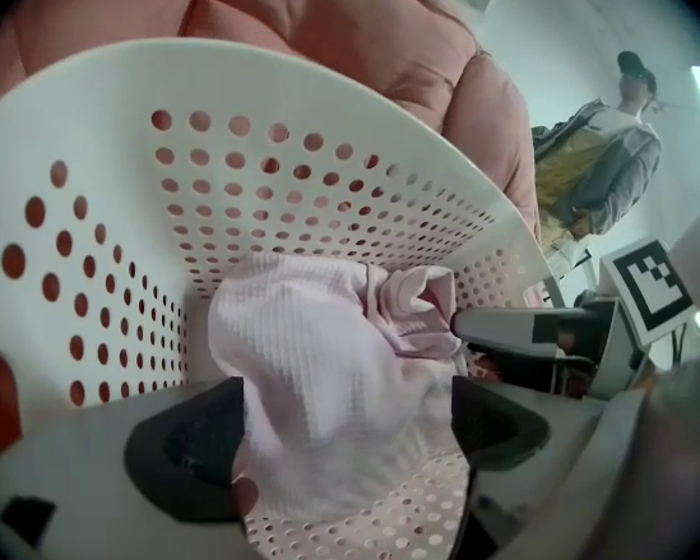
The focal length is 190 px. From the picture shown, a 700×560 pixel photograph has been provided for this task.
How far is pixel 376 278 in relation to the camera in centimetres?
16.8

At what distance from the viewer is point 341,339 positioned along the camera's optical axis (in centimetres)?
12.5

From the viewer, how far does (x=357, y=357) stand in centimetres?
12.4

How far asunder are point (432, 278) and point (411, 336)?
5.7 centimetres

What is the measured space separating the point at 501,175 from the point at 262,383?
367 mm

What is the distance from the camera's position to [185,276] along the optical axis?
11.6 cm

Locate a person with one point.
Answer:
(599, 157)

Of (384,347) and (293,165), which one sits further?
(384,347)

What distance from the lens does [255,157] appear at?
71 millimetres

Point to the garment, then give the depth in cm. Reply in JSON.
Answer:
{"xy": [324, 385], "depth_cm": 11.0}

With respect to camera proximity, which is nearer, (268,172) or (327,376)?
(268,172)

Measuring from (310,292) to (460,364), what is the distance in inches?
6.39

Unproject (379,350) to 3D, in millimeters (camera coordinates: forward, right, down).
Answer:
(140, 22, 53)

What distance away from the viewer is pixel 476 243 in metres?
0.204

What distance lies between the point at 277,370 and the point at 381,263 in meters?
0.136

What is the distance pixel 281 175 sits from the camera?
0.273 feet

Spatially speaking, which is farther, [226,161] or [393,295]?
[393,295]

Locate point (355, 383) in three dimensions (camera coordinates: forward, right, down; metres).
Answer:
(0.117, 0.003, 0.068)

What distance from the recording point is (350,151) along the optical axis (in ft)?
0.269
